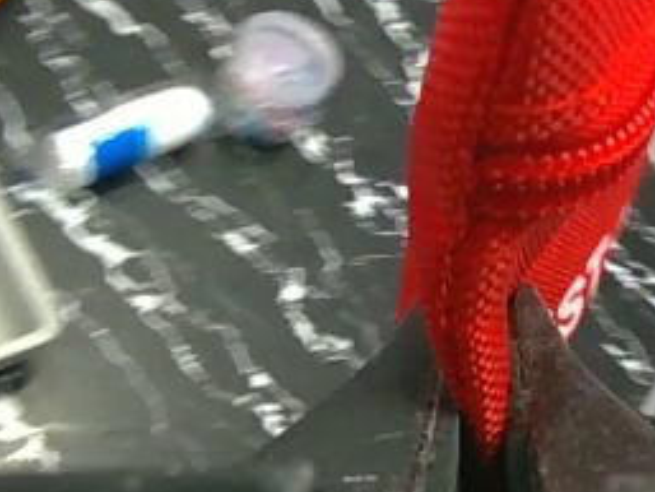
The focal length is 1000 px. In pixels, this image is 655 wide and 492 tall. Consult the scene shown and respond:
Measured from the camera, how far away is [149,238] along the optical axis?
0.542 meters

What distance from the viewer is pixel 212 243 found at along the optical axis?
21.93 inches

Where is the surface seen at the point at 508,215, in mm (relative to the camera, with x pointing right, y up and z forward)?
(18, 3, 96)

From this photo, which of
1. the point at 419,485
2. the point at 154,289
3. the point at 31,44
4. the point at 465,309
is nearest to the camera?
the point at 419,485

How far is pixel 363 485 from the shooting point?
0.252 ft

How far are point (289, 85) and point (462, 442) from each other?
0.490 meters

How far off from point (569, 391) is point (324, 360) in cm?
45.7

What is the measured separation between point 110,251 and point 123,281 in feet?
0.057

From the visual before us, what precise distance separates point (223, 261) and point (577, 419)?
18.52 inches

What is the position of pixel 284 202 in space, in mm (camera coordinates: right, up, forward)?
(-23, 25, 590)

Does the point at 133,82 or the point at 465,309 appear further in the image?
the point at 133,82

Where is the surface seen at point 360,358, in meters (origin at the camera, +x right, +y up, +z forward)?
(0.020, -0.061, 0.562)

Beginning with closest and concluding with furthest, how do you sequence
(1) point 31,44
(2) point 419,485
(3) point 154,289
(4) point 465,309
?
(2) point 419,485 < (4) point 465,309 < (3) point 154,289 < (1) point 31,44

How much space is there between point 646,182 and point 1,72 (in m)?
0.460

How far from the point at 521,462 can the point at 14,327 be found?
42.9 centimetres

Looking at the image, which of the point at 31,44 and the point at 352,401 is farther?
the point at 31,44

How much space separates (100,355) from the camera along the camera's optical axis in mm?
502

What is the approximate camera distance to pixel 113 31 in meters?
0.596

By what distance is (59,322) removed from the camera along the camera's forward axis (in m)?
0.501

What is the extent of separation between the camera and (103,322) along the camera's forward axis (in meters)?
0.510

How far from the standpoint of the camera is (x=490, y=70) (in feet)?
0.285

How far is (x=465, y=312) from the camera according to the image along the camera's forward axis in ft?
0.319
